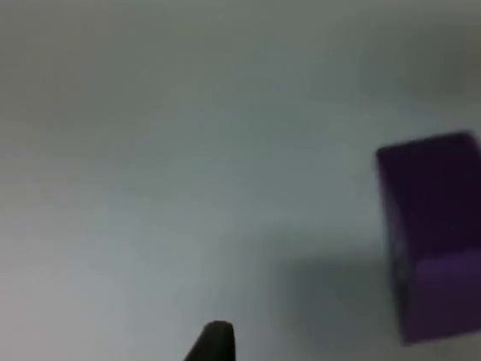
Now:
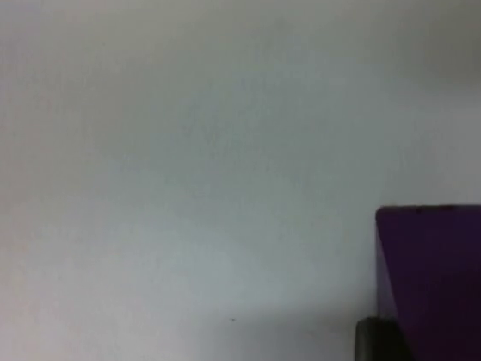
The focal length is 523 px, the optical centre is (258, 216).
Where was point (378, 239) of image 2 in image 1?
[388, 170]
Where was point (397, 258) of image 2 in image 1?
[406, 183]
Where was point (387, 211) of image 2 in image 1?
[395, 149]
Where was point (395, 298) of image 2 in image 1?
[405, 211]
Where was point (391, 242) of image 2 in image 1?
[399, 171]
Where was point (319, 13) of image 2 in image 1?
out of view
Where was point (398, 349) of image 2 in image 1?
on the gripper
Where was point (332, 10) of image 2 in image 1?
out of view
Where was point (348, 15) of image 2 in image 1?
out of view
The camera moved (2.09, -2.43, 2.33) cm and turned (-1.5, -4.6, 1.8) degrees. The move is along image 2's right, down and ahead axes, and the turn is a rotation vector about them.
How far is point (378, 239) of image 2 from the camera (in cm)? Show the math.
Match in image 1: (388, 170)
Lens distortion: small
With the camera's turn undone = (388, 170) rotated by (1.5, 4.6, -1.8) degrees = (432, 150)
Parallax in y = 150 - 239 = -89 px
Pixels from centre = 150 - 216 = -66 px
Depth = (focal length * move down - pixels from centre * move ahead) / parallax = (523 * (-2.43) - (-66) * 2.33) / (-89) = (-1270.89 - (-153.78)) / (-89) = -1117.11 / (-89) = 12.6 cm
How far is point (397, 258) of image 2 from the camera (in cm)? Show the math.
Match in image 1: (406, 183)
Lens distortion: small
With the camera's turn undone = (406, 183) rotated by (1.5, 4.6, -1.8) degrees = (452, 163)
Parallax in y = 163 - 258 = -95 px
Pixels from centre = 163 - 216 = -53 px
Depth = (focal length * move down - pixels from centre * move ahead) / parallax = (523 * (-2.43) - (-53) * 2.33) / (-95) = (-1270.89 - (-123.49)) / (-95) = -1147.4 / (-95) = 12.1 cm
